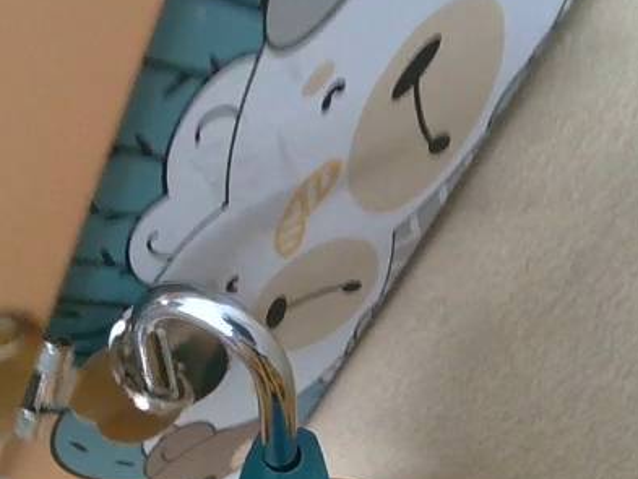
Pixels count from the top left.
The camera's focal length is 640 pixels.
camera depth of pixel 291,442:
7.6cm
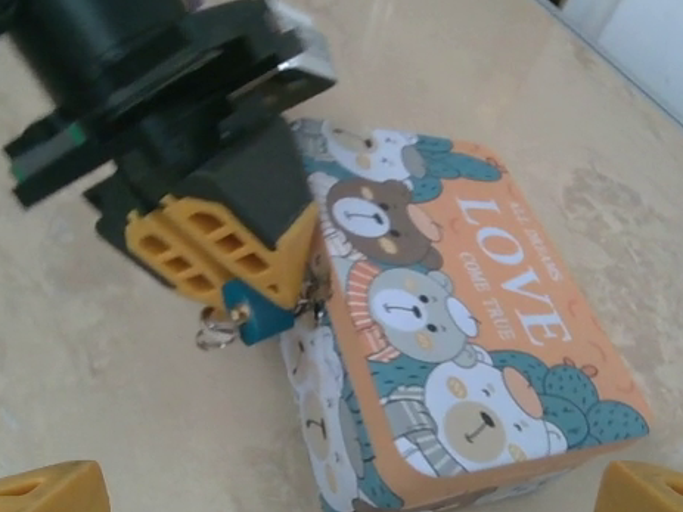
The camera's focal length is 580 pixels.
camera depth of pixel 191,455:
26.3cm
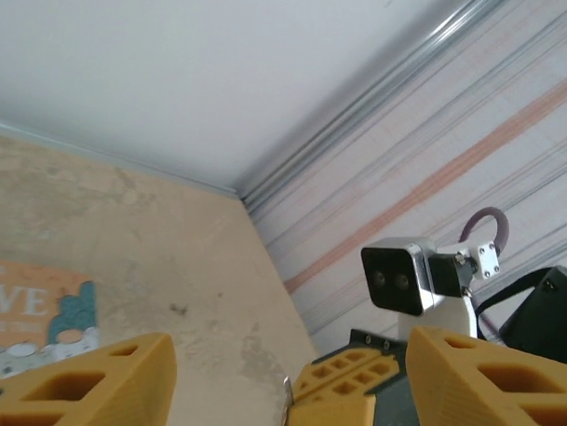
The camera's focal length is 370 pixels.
camera depth of pixel 368,80:
85.7cm
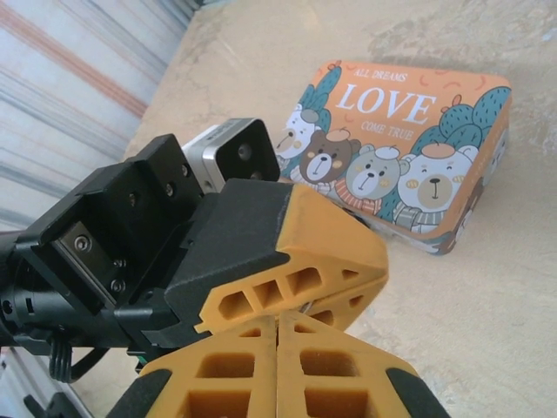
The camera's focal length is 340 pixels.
camera depth of pixel 183,371:
6.4cm
